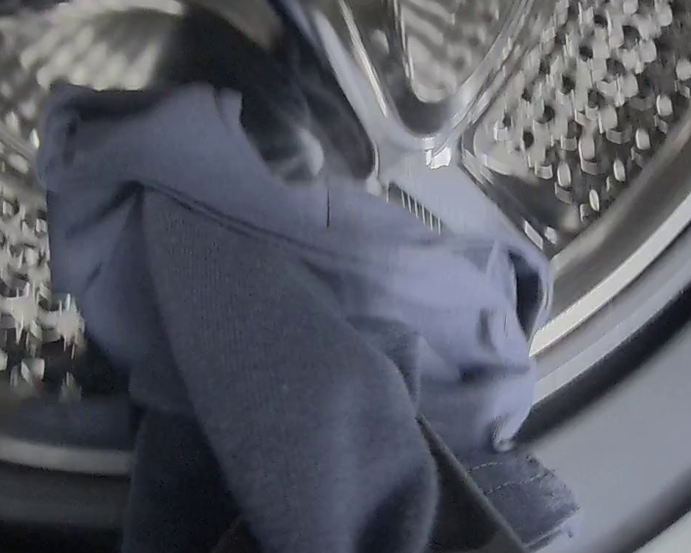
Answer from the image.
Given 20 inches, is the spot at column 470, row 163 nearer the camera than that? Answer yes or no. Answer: yes
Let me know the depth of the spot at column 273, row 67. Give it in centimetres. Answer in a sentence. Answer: Looking through the camera, the spot at column 273, row 67 is about 24.1 centimetres away.
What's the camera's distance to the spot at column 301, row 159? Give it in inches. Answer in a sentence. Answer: The spot at column 301, row 159 lies at roughly 12.2 inches from the camera.
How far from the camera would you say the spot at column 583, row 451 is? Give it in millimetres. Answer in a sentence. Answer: The camera sees the spot at column 583, row 451 at a depth of 508 millimetres.
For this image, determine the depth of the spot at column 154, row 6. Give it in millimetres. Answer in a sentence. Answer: Along the camera's viewing axis, the spot at column 154, row 6 is 187 millimetres out.
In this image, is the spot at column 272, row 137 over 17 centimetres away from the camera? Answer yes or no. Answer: yes
